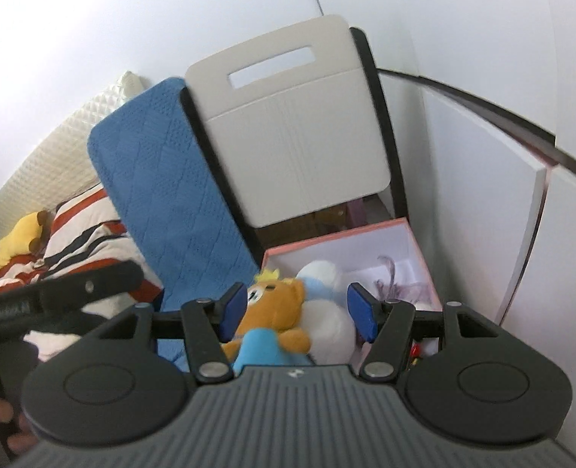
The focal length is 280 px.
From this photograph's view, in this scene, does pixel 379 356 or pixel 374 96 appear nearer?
pixel 379 356

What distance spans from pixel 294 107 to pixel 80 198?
1041 mm

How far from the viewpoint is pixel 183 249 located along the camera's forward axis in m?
0.612

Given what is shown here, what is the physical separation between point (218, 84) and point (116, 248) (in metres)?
0.588

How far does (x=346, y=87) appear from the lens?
1.309ft

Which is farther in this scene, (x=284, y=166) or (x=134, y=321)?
(x=284, y=166)

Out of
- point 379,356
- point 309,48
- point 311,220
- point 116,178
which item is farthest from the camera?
point 311,220

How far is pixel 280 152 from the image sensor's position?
0.459 m

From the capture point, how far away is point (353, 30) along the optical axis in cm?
35.1

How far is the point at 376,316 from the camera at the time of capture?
9.2 centimetres

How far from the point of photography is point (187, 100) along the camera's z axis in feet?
1.332

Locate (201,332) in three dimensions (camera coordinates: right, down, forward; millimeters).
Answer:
(-25, 29, 76)

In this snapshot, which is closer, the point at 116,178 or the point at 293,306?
the point at 293,306

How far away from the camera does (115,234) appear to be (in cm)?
76.7

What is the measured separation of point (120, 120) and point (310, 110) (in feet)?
1.261

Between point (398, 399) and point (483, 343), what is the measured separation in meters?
0.033

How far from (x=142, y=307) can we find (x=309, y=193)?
434mm

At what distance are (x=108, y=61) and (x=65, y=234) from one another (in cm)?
72.8

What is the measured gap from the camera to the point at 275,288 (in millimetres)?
383

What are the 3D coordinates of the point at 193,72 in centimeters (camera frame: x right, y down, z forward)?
(-15.5, -25.9, 38.3)

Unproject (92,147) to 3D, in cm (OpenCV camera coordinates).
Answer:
(-44.7, -19.3, 50.4)

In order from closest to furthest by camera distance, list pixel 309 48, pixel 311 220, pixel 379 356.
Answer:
pixel 379 356, pixel 309 48, pixel 311 220

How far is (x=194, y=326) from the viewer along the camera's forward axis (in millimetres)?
80
